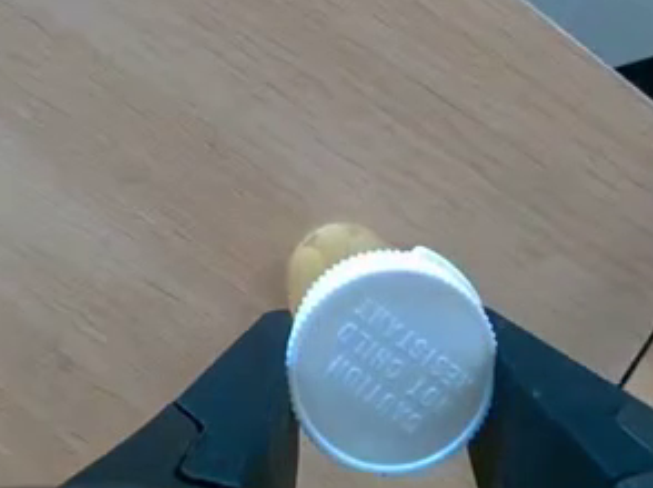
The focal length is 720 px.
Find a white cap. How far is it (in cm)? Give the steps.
Position in the image: (394, 333)
Opposite edges: (390, 251), (390, 473)
Size in the image = 473 - 251 = 222 px
True size ≈ 2.6 cm
Depth = focal length * true size / size in the image = 720 * 2.6 / 222 = 8.4 cm
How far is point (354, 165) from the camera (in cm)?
14.7
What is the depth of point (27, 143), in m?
0.138
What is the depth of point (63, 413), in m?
0.140
